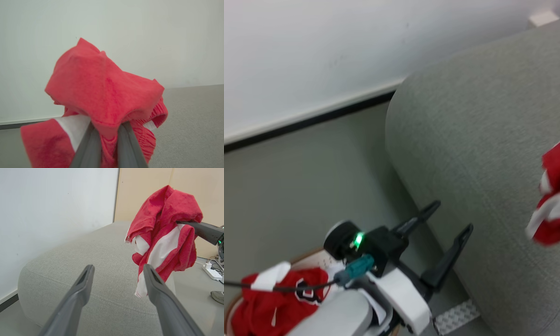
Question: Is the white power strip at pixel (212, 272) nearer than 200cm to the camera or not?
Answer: Yes.

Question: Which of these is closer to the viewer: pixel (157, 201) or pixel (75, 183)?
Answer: Pixel (157, 201).

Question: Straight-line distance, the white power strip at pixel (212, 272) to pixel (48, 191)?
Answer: Around 141.5cm.

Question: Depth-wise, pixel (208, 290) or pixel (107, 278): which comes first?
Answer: Pixel (107, 278).

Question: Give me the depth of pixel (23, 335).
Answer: Around 50.3cm.

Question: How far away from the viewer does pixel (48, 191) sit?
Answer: Around 69.5cm.

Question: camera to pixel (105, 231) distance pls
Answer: Around 76.2cm.

